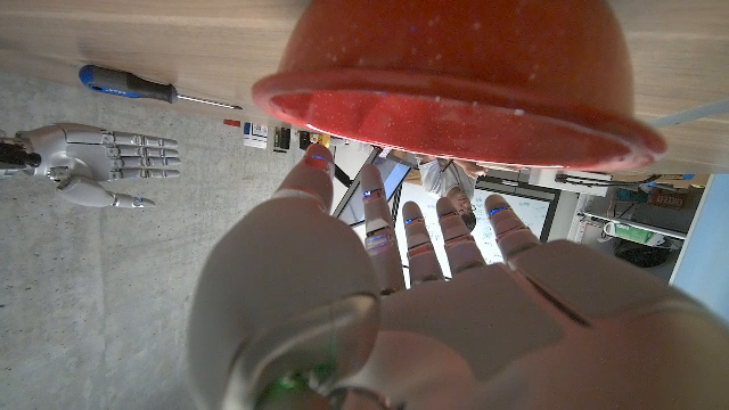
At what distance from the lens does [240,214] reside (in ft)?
5.052

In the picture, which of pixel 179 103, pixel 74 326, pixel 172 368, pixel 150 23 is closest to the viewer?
pixel 150 23

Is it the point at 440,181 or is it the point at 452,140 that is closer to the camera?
the point at 452,140

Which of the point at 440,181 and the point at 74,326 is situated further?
the point at 440,181

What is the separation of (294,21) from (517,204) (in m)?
2.270

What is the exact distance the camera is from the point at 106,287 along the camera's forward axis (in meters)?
0.939

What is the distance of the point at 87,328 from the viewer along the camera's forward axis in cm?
90.5

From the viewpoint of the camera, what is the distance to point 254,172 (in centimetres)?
159.4

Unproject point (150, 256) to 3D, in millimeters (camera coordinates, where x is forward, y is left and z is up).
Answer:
(1073, 914, -153)

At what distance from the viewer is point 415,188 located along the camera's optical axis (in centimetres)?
225.3

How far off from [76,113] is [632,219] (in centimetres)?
305.0

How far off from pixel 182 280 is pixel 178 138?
0.625 meters

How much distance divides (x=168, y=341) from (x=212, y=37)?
4.885ft

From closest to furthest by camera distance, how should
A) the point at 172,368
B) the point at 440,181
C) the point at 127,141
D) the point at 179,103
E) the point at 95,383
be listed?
the point at 127,141 → the point at 179,103 → the point at 95,383 → the point at 172,368 → the point at 440,181

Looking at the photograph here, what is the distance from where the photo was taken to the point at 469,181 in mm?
1781

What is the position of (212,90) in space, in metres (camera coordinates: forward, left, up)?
(0.417, 0.254, 0.193)

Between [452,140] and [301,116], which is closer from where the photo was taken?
[301,116]

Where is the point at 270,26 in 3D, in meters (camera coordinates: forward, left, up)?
(0.162, 0.061, 0.113)

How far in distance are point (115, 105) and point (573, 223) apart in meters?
2.757

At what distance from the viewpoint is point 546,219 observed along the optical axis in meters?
1.990

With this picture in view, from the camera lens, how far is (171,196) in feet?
3.667

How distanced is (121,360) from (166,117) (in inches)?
36.89

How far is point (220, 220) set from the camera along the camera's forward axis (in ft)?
4.588
